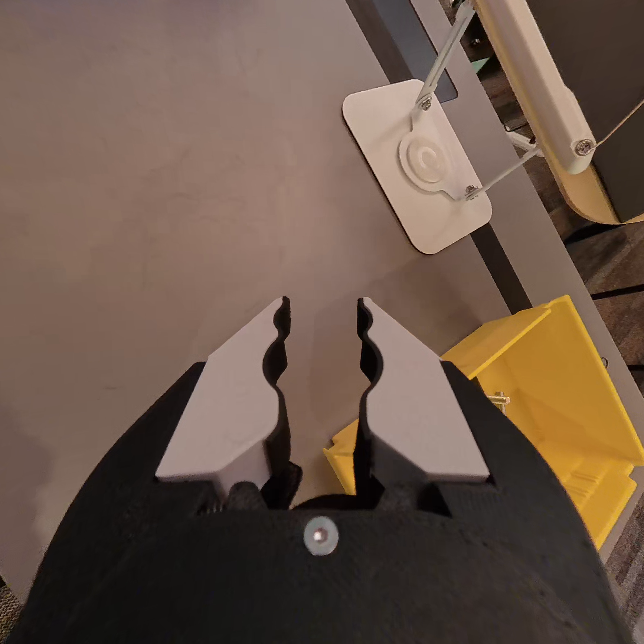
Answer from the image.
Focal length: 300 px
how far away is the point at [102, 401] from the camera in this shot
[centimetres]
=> 24 centimetres.
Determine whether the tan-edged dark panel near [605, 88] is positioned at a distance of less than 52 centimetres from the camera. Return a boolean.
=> True
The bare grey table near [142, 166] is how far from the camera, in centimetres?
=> 29 centimetres.
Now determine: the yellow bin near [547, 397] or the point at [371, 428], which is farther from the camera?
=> The yellow bin near [547, 397].
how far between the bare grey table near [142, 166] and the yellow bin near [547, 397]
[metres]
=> 0.53 metres.
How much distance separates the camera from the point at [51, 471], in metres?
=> 0.23 metres.
